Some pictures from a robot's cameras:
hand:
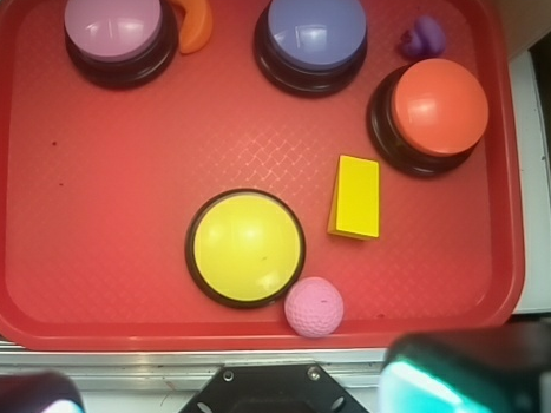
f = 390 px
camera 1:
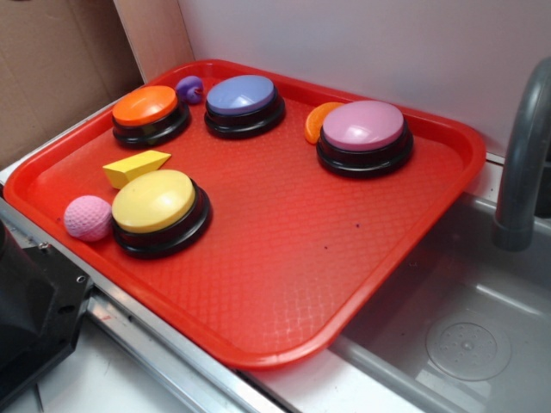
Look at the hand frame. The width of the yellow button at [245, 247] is 0.080 m.
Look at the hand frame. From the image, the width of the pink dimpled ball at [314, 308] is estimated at 0.040 m.
